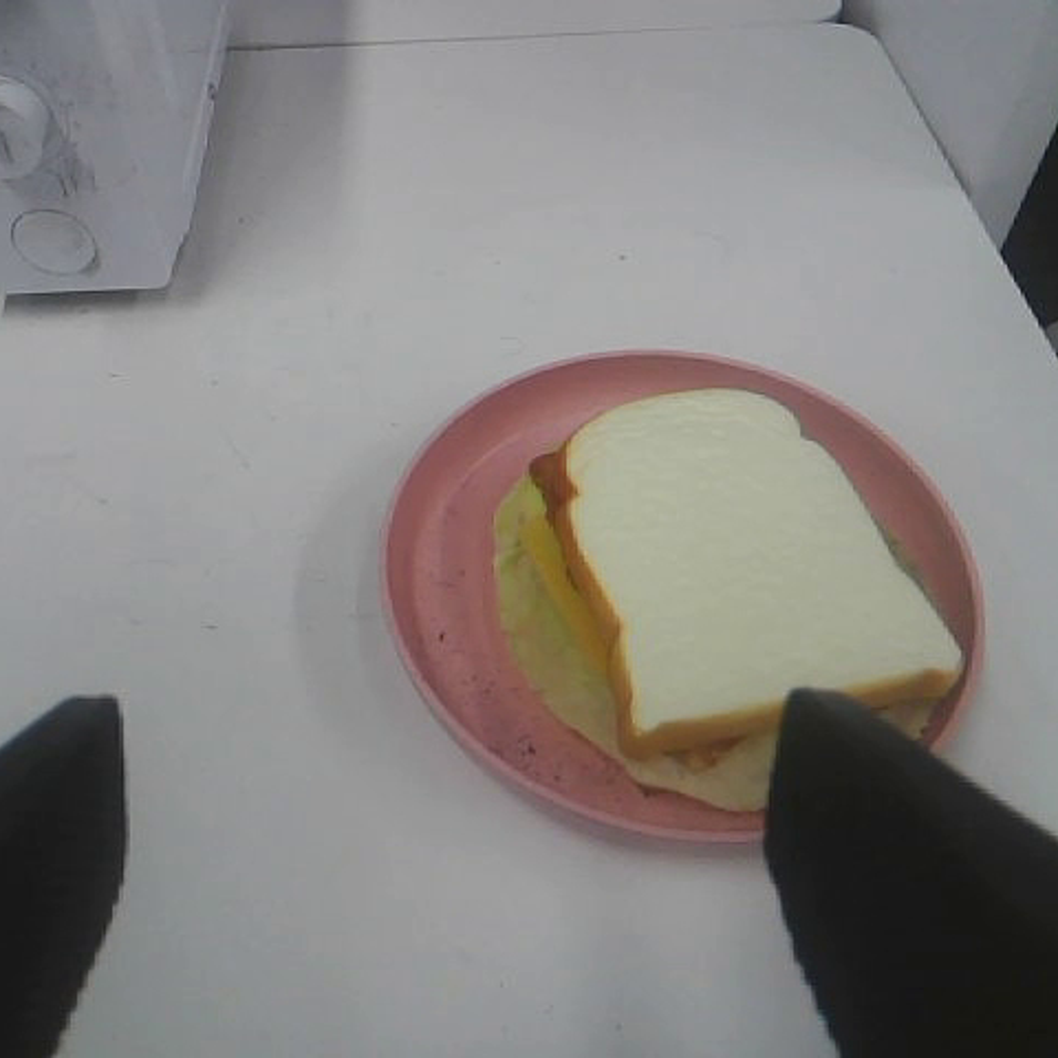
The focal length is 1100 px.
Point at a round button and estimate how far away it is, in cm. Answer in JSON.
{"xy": [54, 241], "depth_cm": 49.7}
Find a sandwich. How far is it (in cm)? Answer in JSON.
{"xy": [695, 563], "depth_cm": 36.5}
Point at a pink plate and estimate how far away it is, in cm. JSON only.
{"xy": [439, 585], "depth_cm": 41.4}
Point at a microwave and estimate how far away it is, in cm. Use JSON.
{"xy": [23, 137], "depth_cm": 43.9}
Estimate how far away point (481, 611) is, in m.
0.41
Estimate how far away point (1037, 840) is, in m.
0.09
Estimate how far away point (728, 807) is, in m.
0.35
